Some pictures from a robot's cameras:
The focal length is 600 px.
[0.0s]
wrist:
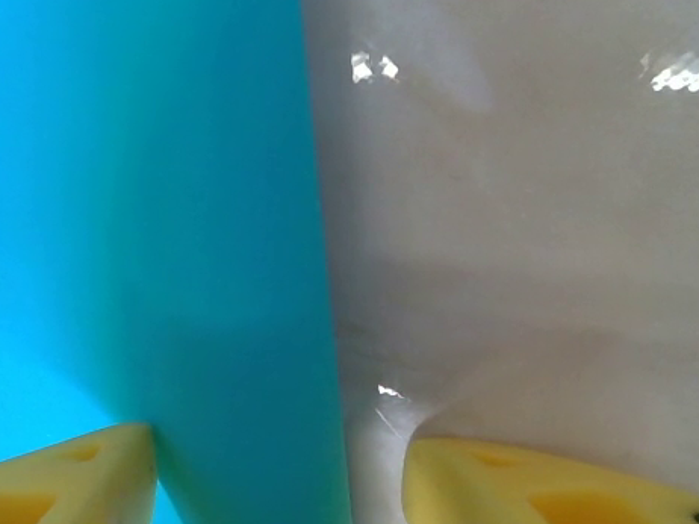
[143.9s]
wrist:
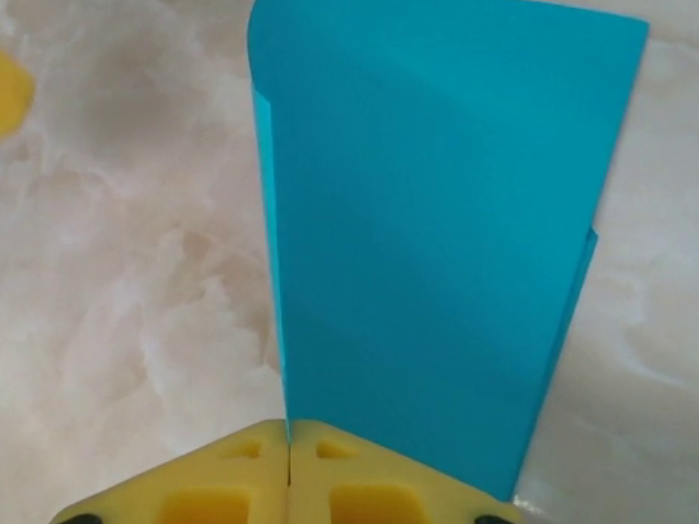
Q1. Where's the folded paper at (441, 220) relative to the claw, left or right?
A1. right

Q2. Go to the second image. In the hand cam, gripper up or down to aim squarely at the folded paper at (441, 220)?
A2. up

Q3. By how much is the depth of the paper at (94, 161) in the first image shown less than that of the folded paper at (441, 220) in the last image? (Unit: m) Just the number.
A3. 0.056

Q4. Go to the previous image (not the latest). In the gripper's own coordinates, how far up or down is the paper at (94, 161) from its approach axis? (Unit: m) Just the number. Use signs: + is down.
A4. -0.044

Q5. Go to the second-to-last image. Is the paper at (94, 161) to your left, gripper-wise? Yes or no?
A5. Yes.

